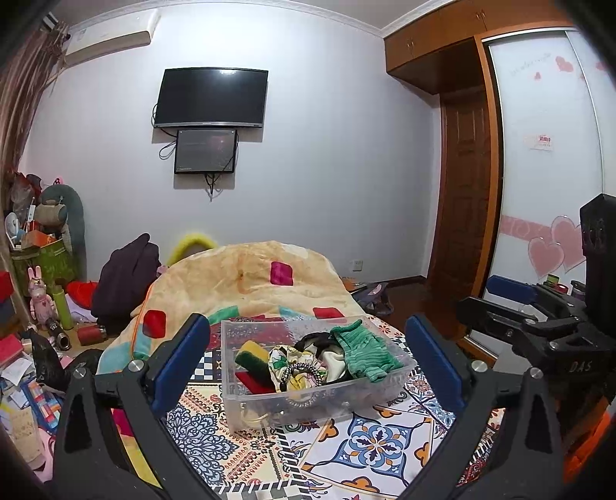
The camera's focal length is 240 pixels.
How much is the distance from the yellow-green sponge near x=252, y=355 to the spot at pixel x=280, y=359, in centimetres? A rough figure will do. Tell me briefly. The distance is about 4 centimetres.
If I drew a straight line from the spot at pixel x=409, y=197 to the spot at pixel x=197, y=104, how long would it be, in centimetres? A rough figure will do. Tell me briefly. approx 192 centimetres
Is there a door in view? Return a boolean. true
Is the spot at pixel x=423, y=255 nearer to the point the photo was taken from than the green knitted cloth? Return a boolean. false
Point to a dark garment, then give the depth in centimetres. x=123, y=277, 65 centimetres
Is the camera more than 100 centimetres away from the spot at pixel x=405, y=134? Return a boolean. true
